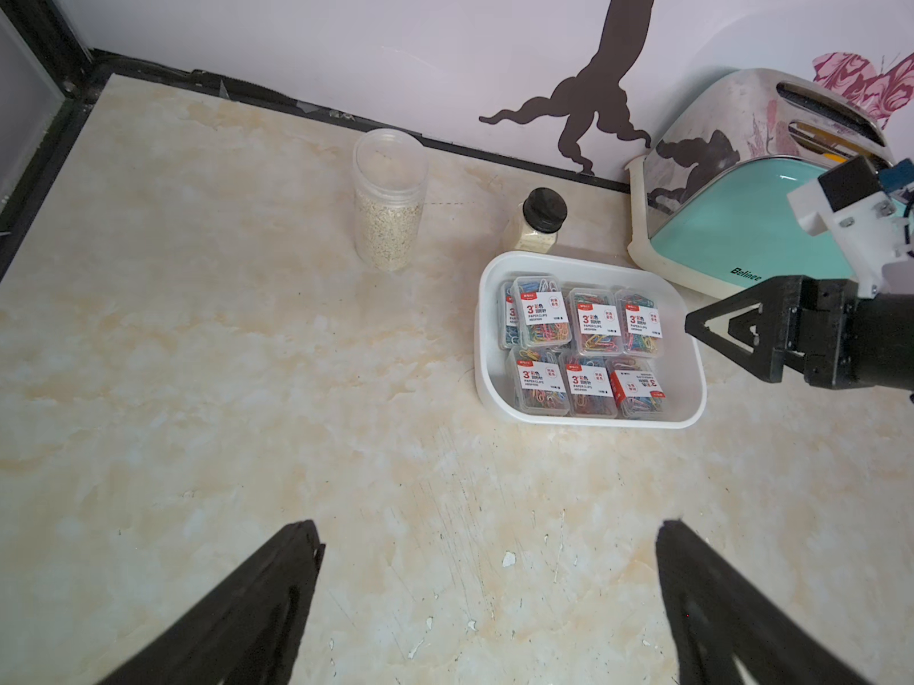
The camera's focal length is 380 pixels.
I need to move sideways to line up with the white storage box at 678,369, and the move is 22.1 centimeters to the right.
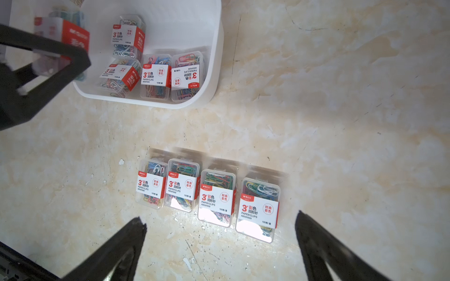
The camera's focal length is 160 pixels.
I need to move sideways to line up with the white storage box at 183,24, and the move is 6.8 centimeters to the left.
